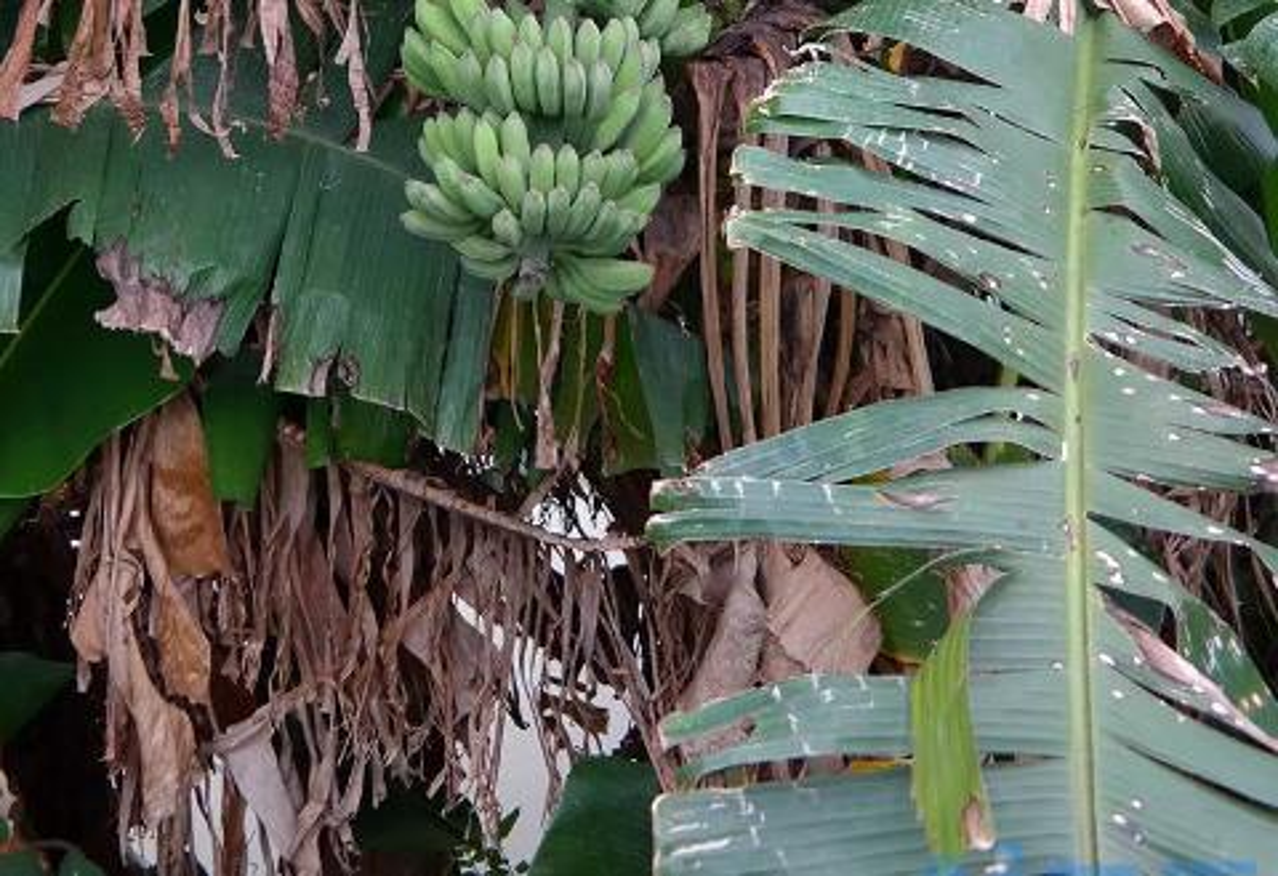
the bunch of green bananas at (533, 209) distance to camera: 3.0 m
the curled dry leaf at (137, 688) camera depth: 3.5 m
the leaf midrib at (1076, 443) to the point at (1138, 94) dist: 0.6 m
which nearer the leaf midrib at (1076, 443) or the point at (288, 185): the leaf midrib at (1076, 443)
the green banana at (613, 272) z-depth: 3.1 m
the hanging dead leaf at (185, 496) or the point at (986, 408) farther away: the hanging dead leaf at (185, 496)
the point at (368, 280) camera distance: 3.3 m
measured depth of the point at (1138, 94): 3.3 m
